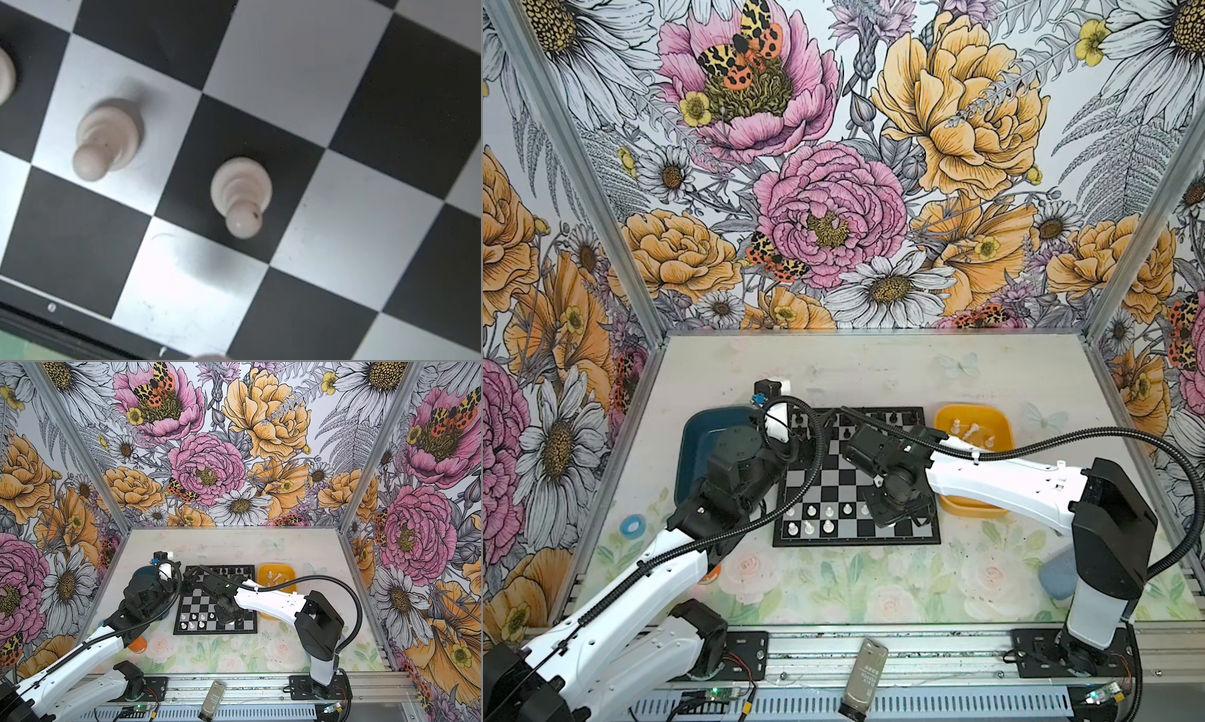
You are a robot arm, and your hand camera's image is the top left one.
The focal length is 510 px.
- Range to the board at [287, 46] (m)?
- 0.125 meters.
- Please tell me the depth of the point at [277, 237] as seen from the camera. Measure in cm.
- 14.2 centimeters.
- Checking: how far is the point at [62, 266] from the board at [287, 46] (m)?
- 0.085 meters.
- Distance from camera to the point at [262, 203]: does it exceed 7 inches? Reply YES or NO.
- NO.
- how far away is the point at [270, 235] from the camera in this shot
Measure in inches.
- 5.6 inches.
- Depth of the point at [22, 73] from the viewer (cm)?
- 12.4 centimeters.
